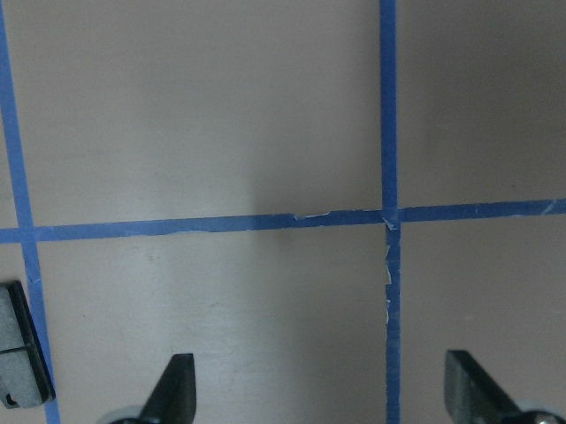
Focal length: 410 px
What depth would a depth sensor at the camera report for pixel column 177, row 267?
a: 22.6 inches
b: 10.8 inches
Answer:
b
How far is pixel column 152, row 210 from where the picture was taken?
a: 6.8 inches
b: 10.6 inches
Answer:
b
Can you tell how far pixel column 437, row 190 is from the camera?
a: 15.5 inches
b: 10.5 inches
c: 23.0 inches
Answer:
b
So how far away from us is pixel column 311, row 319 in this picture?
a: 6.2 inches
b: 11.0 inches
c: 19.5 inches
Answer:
b
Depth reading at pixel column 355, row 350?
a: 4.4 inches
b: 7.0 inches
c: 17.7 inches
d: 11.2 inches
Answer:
d
